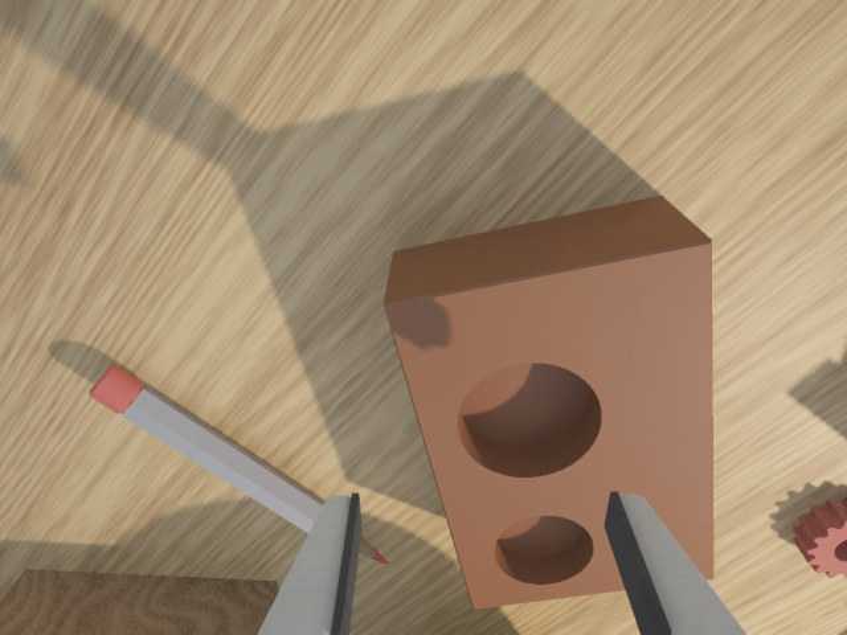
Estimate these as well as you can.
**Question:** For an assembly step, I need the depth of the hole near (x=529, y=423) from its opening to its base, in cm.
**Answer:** about 1.2cm

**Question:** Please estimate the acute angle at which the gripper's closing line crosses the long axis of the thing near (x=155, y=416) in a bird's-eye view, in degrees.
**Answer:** about 43°

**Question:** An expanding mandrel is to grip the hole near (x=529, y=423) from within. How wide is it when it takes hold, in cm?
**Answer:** about 3.2cm

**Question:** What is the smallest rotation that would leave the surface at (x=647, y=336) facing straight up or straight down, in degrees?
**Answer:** about 0°

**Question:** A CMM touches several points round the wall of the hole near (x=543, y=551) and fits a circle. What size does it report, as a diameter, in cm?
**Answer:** about 2.6cm

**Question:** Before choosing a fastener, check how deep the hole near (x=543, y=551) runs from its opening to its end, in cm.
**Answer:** about 0.9cm

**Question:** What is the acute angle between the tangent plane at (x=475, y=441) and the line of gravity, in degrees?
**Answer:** about 0°

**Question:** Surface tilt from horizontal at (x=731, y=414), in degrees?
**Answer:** about 0°

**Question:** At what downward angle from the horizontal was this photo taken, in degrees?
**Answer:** about 62°

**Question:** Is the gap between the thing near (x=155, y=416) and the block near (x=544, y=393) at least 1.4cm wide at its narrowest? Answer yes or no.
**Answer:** yes

